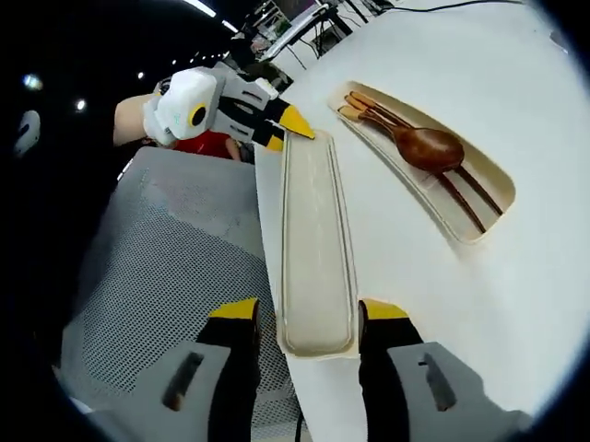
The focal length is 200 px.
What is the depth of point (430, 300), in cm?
9.6
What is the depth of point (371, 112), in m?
0.180
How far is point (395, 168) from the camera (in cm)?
14.5
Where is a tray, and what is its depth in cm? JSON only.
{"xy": [318, 310], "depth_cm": 11.7}
